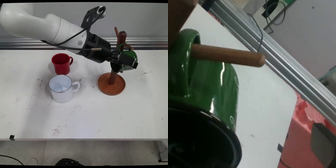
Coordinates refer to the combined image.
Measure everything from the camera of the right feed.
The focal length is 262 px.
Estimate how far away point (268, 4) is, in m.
1.24
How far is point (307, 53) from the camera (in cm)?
107.9
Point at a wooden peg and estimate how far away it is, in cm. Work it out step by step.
Location: (226, 55)
Opposite edges: (192, 51), (264, 60)
Size in the image = √((264 - 192)² + (60 - 51)²) = 73 px
Real size ≈ 4.5 cm
Depth = focal length · real size / size in the image = 262 · 4.5 / 73 = 16.2 cm
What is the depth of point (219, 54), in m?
0.16
